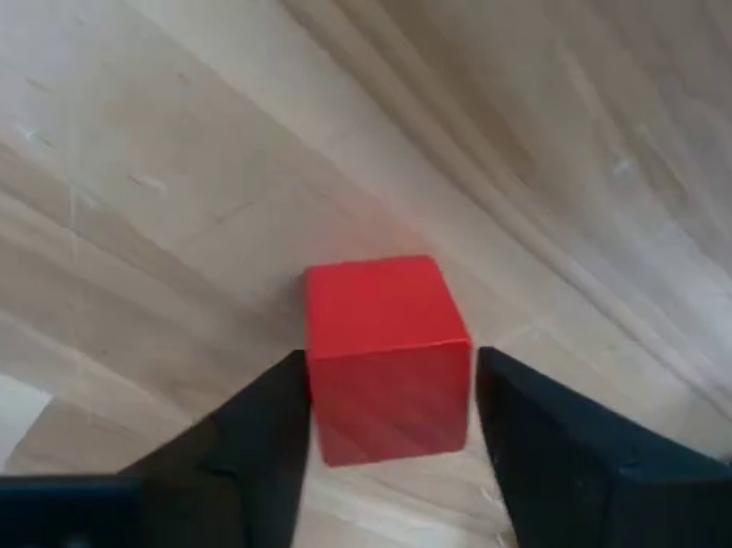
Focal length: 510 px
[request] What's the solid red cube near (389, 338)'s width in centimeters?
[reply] approx. 3.0 centimeters
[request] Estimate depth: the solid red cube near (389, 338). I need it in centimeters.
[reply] approx. 9.2 centimeters
